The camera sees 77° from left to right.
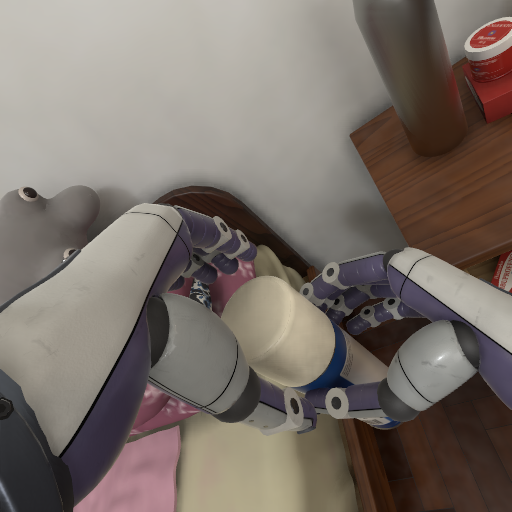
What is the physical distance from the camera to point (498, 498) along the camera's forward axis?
0.731m

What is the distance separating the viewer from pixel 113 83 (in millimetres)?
613

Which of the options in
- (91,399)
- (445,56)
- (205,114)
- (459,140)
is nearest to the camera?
(91,399)

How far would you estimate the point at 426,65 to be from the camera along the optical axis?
0.423 metres

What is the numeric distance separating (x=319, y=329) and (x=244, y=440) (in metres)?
0.493

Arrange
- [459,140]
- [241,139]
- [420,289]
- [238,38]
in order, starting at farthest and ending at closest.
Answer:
[241,139]
[238,38]
[459,140]
[420,289]

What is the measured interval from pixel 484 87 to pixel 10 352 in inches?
25.71

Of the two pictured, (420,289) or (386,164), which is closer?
(420,289)

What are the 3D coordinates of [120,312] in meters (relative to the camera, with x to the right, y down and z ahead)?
(-0.035, 0.014, 0.082)

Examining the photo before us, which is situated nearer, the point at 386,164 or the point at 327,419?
the point at 386,164

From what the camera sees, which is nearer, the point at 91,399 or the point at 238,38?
the point at 91,399

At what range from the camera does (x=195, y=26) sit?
556mm

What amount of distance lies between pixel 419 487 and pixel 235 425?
0.576 meters

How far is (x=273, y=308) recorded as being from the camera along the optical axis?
0.589ft

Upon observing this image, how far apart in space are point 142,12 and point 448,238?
23.83 inches

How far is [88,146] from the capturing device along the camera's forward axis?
70.3 cm

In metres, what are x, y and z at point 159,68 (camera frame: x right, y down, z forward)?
(-0.180, -0.350, 0.600)

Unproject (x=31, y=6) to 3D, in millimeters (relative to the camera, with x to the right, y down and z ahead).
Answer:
(-362, -403, 518)

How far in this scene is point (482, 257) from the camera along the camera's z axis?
427 millimetres

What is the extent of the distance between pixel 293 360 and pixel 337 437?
0.643 metres

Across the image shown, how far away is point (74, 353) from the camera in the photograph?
0.070m

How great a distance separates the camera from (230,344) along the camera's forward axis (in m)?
0.108

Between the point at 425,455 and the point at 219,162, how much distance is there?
0.925 meters
